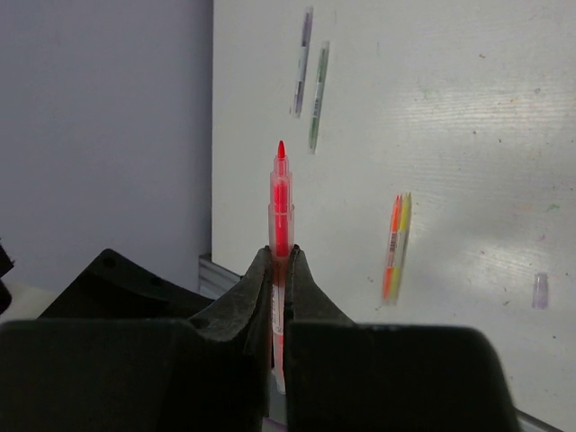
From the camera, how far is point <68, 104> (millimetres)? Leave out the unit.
563
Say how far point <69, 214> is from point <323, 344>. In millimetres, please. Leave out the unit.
676
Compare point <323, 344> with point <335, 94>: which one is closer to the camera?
point <323, 344>
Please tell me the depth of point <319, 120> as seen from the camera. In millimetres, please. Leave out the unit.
513
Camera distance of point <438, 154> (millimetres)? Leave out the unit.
396
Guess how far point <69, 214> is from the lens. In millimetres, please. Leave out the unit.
591
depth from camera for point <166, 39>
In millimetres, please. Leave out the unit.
652
